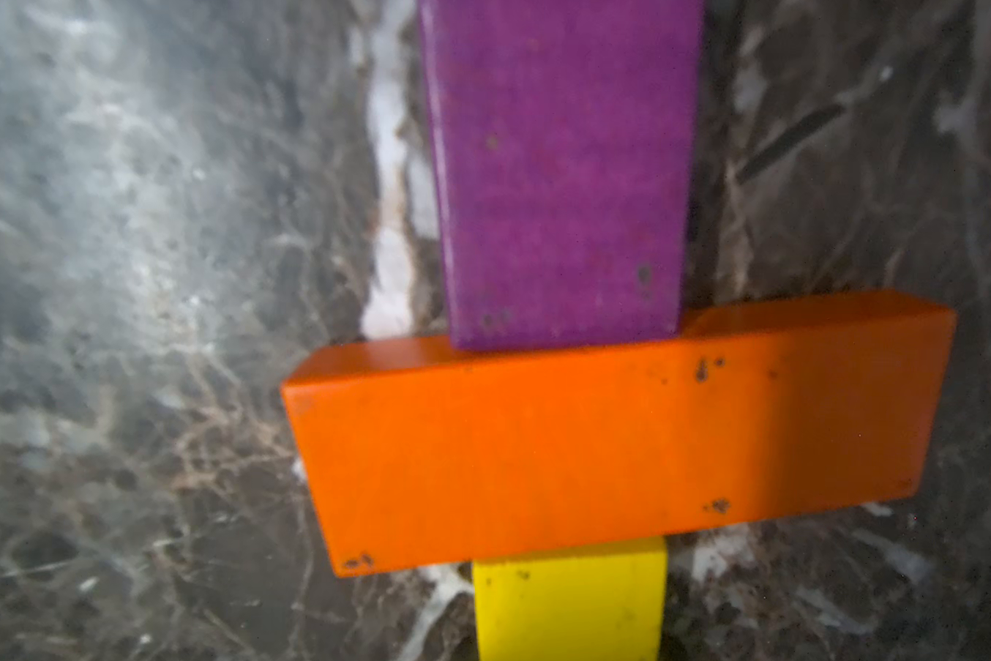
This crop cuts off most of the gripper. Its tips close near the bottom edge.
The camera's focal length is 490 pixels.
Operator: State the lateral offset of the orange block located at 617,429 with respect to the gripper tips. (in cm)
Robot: 0.7 centimeters right
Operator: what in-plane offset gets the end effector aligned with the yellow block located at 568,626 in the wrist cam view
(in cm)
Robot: 0.1 centimeters right, 2.0 centimeters up
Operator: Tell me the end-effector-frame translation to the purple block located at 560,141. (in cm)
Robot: 0.1 centimeters left, 8.5 centimeters up, 0.5 centimeters back
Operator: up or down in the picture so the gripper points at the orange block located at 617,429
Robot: Up
